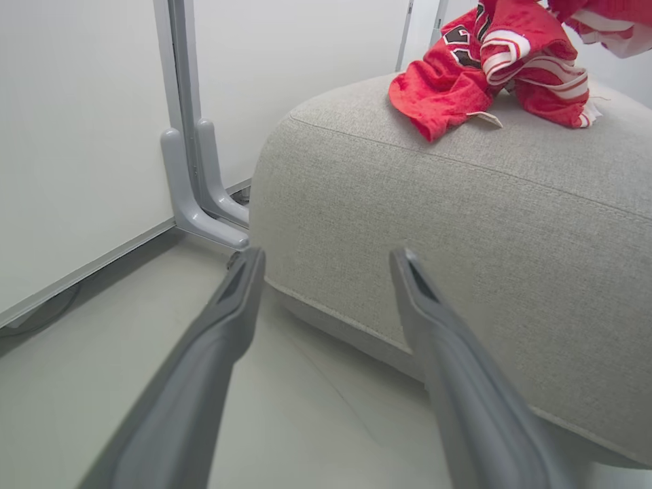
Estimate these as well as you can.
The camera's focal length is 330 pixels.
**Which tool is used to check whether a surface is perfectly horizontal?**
A spirit level

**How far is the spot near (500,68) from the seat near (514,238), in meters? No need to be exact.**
0.17 m

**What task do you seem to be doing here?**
Probably picking up or tidying clothes

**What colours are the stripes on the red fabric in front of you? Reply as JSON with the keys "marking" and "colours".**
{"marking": "stripes", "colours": ["white", "red"]}

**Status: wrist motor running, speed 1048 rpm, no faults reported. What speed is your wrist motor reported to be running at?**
1048 rpm

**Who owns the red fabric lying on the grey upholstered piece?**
I can't tell from the photo who owns it.

